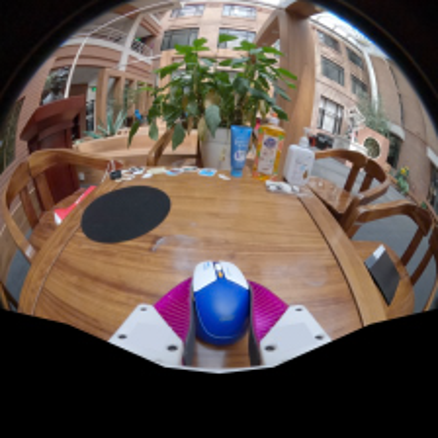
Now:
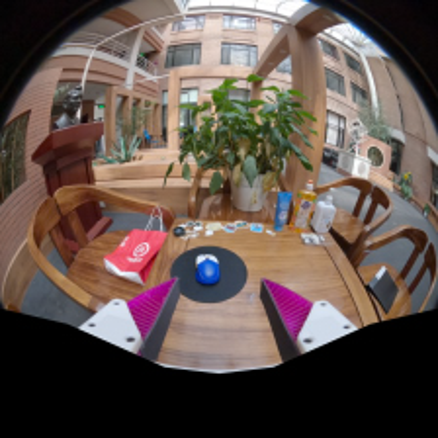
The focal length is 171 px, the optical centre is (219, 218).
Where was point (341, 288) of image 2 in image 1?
[322, 252]
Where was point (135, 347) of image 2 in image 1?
on the gripper
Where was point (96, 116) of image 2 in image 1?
[89, 98]
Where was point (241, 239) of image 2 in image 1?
[182, 181]
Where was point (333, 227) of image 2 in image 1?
[319, 195]
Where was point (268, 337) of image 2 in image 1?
hidden
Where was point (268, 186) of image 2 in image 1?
hidden
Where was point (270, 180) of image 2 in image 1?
hidden
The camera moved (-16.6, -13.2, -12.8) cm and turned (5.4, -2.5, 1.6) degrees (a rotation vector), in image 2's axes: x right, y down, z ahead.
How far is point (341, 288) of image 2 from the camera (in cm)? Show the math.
Same point in image 1: (322, 252)
Lens distortion: too large to triangulate
Depth by eye ≈ 38.9 cm
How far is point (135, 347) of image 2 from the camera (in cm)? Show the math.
Same point in image 1: it moves with the camera, so can't triangulate
Depth by eye ≈ 5.7 cm
